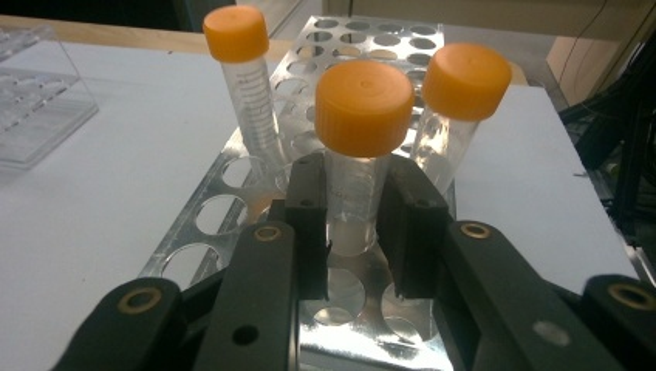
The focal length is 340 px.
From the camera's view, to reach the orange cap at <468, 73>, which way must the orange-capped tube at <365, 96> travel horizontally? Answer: right
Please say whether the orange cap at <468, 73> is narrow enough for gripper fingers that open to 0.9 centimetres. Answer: nope
